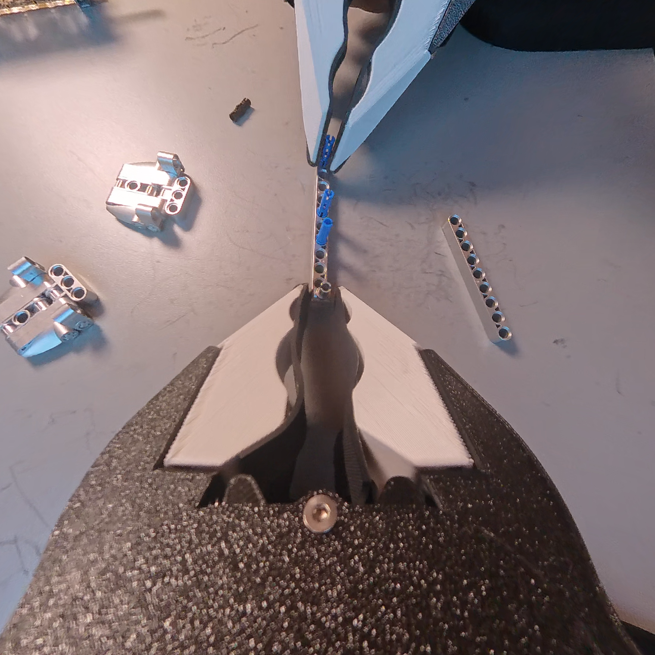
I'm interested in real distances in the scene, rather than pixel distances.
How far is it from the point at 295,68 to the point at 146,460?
23.4 centimetres

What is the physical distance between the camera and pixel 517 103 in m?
0.194

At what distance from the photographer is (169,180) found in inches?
6.19

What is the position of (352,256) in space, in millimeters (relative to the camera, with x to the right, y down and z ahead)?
(13, -39, 162)

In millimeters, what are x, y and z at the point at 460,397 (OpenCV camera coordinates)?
(35, 18, 80)

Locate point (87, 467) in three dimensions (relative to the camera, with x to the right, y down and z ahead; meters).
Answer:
(-0.103, 0.060, 0.130)

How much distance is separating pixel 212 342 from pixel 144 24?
221 mm

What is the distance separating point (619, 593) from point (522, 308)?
128mm

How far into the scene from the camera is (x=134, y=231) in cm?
15.8

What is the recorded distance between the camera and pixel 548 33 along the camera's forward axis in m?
0.198

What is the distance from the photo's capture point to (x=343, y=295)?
128 mm

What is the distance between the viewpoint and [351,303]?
12.1 cm

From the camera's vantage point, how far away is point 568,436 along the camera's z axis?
0.474 ft

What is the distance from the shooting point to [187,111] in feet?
0.585

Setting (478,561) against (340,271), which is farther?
(340,271)

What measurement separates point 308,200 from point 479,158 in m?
0.109

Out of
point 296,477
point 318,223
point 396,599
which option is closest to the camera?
point 396,599

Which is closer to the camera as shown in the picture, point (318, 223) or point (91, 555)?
point (91, 555)

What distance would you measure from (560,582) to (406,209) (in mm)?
163

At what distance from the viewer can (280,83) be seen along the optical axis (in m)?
0.188

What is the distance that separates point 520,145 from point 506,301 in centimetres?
10.6

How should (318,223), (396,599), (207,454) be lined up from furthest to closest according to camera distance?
(318,223) > (207,454) > (396,599)

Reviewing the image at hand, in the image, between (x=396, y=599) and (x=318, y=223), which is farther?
(x=318, y=223)
